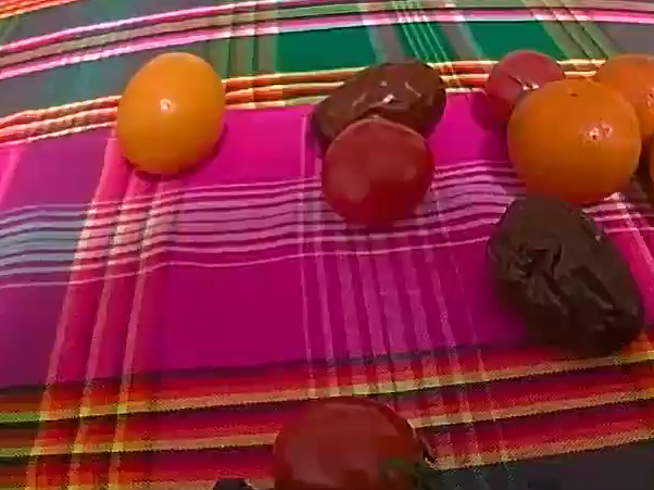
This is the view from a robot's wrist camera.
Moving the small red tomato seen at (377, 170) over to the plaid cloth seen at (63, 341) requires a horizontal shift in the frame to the left.
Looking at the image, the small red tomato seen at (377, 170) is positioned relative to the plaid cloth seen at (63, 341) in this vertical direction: up.
